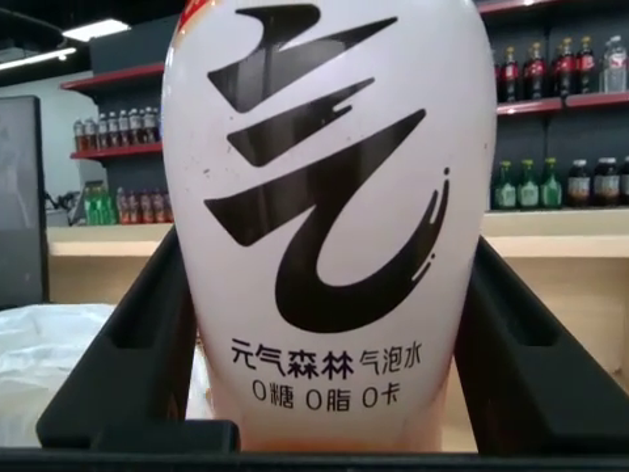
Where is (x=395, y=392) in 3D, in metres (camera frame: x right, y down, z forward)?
(0.016, 0.031, 0.086)

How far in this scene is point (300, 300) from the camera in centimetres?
7.5

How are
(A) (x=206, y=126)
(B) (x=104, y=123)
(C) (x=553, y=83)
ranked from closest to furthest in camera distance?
1. (A) (x=206, y=126)
2. (C) (x=553, y=83)
3. (B) (x=104, y=123)

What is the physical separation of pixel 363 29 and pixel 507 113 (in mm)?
1901

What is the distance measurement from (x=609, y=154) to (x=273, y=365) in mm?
2049

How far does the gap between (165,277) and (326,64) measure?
5.7cm

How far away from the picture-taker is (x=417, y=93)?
2.58 inches

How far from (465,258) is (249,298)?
0.04m

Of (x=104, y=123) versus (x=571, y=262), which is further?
(x=104, y=123)

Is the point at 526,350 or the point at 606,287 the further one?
the point at 606,287

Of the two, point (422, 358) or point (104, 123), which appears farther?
point (104, 123)

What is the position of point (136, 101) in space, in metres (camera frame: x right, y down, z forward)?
(-0.927, -0.701, 2.190)

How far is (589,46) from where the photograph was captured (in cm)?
167.3

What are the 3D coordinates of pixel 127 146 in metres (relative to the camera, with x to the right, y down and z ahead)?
(-0.947, -0.456, 2.128)

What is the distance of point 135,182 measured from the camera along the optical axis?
228.1 centimetres

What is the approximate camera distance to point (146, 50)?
2221 mm

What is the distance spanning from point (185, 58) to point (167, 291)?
0.05 meters

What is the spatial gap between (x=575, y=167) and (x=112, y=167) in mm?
2187

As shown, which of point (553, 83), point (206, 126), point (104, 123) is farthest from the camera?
point (104, 123)

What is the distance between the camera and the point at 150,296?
0.288 ft

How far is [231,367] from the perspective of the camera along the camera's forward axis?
3.45 inches

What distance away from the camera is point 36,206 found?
1.822 feet

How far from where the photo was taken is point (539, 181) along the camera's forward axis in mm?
1775
